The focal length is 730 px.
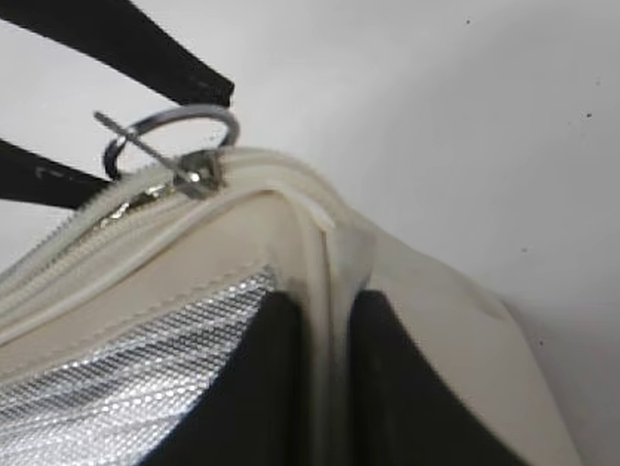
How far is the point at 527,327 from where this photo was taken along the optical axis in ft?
0.746

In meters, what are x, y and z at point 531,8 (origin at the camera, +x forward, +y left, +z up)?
(0.262, -0.081, 0.082)

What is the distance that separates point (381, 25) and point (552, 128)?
3.33 inches

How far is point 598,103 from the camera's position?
0.240 meters

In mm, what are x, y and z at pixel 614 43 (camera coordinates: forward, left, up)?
(243, -104, 64)

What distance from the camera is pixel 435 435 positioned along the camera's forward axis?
79 millimetres

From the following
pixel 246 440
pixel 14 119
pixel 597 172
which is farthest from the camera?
pixel 14 119

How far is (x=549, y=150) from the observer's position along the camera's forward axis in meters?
0.242

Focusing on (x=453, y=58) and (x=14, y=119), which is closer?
(x=453, y=58)

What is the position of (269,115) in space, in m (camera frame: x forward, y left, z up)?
(0.300, 0.017, 0.049)

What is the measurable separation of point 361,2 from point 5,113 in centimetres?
19.4

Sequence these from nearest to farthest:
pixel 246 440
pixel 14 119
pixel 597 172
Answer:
pixel 246 440
pixel 597 172
pixel 14 119

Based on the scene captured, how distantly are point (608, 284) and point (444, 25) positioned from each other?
0.117 meters

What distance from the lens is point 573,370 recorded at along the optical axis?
218 mm

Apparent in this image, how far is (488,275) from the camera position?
0.781 ft

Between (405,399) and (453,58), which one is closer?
(405,399)

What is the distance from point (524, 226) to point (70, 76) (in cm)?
23.8

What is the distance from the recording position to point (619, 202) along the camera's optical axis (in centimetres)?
22.7

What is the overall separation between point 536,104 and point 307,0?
11.5 cm

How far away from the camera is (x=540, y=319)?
0.744ft

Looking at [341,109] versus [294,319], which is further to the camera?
[341,109]

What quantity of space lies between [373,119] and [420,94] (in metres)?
0.020

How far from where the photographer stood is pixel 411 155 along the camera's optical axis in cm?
26.5
